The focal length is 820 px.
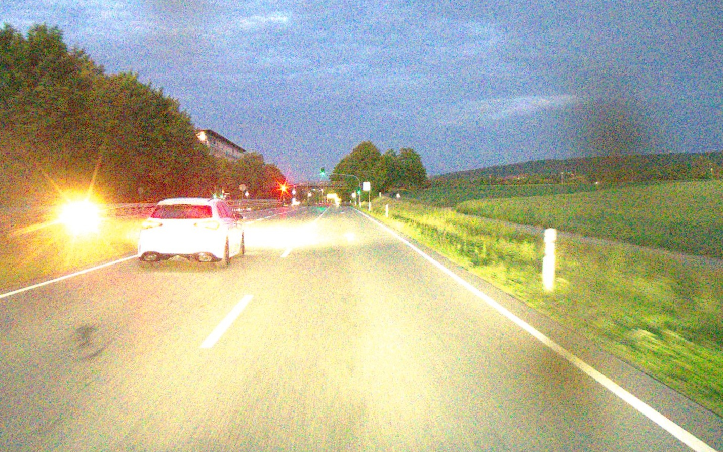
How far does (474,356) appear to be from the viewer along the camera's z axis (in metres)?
7.92

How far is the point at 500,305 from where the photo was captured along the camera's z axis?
454 inches

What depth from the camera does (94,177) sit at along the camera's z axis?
67906 millimetres

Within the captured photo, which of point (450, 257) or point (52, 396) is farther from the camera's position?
point (450, 257)

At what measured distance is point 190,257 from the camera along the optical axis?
1529cm

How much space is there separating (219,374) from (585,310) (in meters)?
6.00

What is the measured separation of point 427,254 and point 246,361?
1364cm

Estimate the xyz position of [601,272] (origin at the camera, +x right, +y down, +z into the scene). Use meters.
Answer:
(4.96, 0.92, 17.03)

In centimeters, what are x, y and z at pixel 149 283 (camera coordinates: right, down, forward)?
(-360, 92, 1389)

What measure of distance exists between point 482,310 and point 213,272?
6503 mm

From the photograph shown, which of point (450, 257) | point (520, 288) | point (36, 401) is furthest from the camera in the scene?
point (450, 257)

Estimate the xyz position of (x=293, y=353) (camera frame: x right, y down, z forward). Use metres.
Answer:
(-0.65, 1.16, 7.87)

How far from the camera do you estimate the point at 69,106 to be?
175 ft

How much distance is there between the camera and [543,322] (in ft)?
33.1

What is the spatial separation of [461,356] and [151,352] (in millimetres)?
2956

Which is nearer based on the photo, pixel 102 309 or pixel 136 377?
pixel 136 377

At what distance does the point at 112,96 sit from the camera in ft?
228

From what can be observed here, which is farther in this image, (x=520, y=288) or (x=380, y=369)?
(x=520, y=288)

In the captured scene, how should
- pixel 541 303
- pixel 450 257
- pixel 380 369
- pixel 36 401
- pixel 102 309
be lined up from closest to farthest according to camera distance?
pixel 36 401
pixel 380 369
pixel 102 309
pixel 541 303
pixel 450 257

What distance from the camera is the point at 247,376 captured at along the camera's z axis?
6842mm

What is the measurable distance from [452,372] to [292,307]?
14.2 ft

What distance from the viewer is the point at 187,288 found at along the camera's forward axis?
517 inches

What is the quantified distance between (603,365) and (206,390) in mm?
3634
